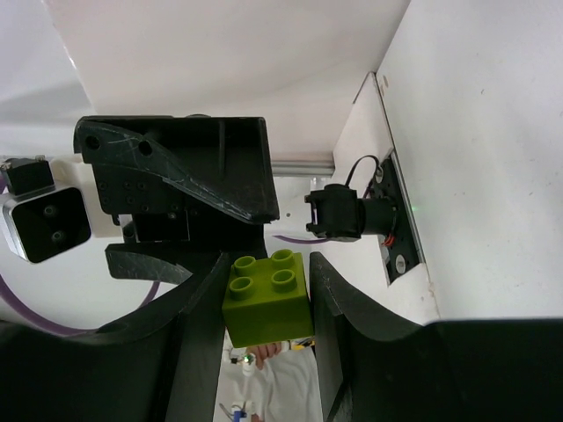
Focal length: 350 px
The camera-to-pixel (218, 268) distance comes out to 4.7 inches.
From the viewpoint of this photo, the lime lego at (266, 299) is 4.7 inches away.
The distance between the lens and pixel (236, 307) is 4.7 inches.
